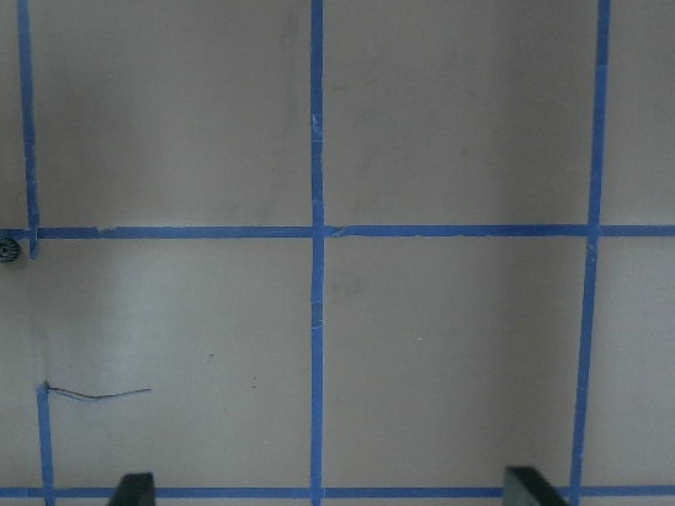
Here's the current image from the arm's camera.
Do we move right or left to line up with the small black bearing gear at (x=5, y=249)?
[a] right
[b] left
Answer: [b] left
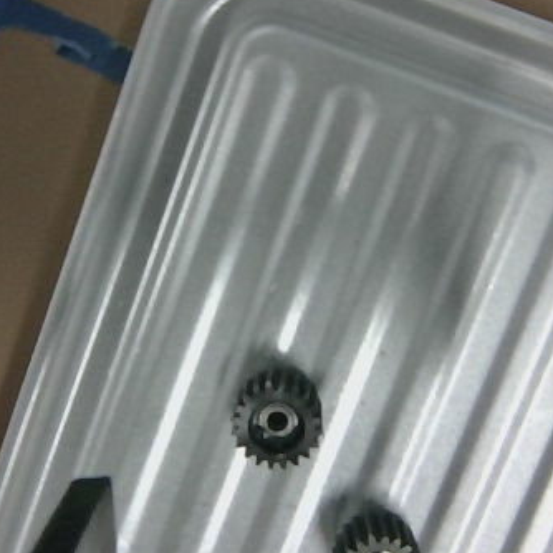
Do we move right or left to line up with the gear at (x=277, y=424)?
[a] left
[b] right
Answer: [a] left
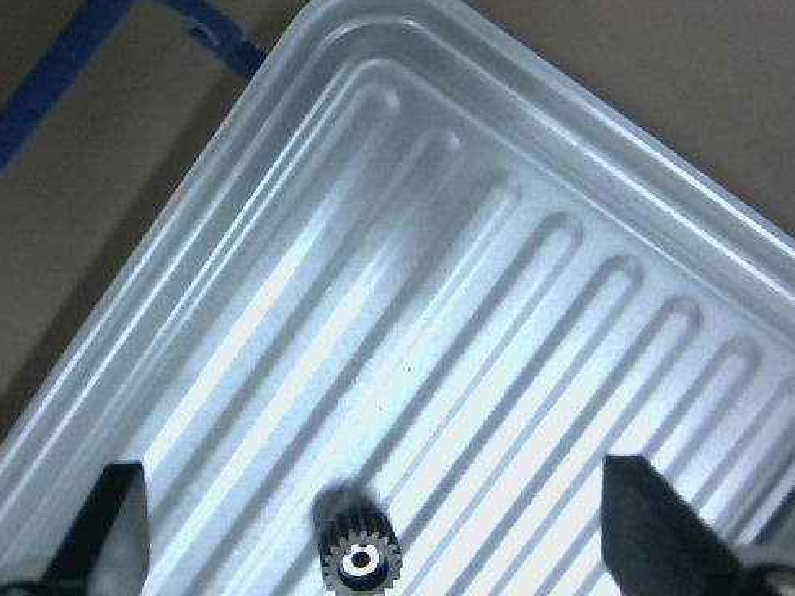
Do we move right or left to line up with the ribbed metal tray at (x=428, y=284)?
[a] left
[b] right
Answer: [b] right
